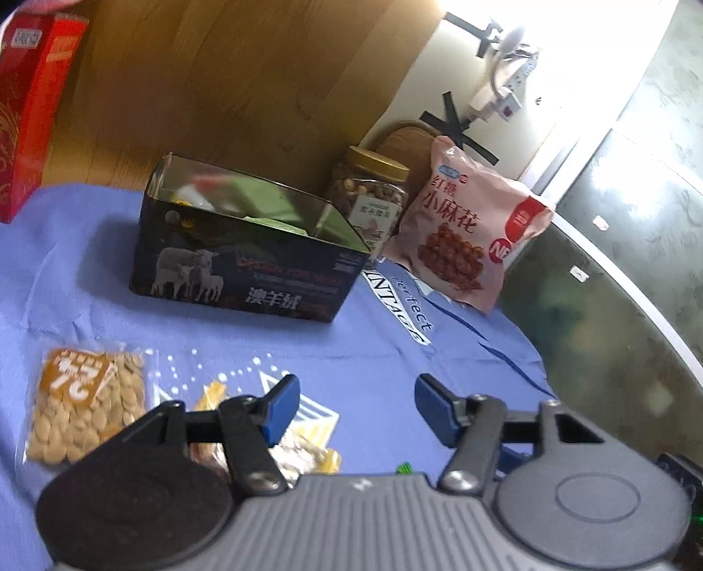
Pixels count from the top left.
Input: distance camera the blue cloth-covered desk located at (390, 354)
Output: roughly 32.8cm
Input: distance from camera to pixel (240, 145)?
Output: roughly 38.8cm
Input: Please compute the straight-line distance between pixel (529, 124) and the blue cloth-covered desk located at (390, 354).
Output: roughly 58.2cm
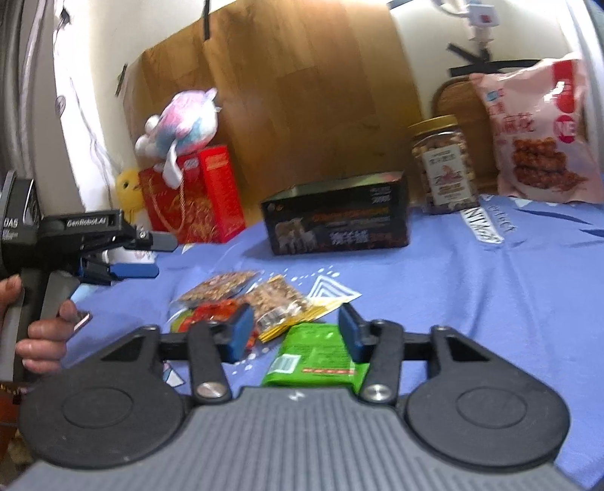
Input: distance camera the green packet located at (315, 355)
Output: roughly 17.9cm
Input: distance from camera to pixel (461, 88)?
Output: roughly 39.0cm
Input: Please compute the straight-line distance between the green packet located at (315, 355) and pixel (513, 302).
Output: roughly 16.3cm
